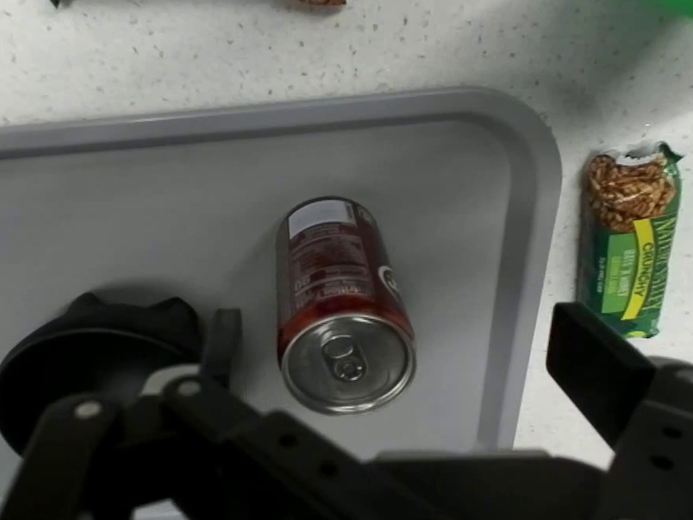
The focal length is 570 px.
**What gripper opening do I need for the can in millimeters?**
53

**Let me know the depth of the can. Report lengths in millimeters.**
223

